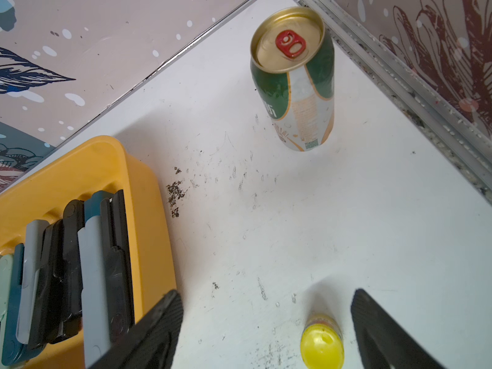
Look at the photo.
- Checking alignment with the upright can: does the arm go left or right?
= right
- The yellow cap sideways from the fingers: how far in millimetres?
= right: 41
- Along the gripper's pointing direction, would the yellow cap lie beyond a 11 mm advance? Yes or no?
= yes
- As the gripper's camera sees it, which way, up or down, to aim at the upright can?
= up
